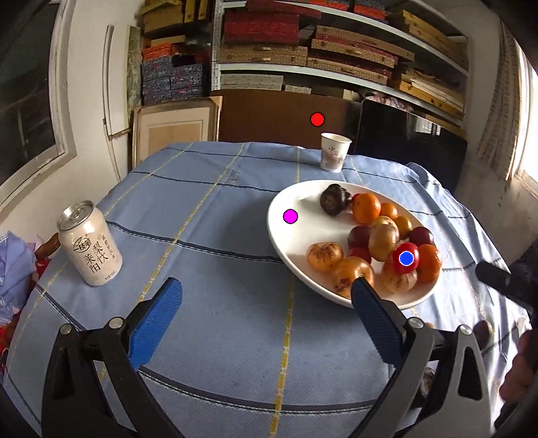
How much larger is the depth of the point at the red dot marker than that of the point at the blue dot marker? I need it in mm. 965 mm
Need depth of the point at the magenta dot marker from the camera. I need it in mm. 293 mm
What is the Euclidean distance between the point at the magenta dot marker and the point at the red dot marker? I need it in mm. 1091 mm
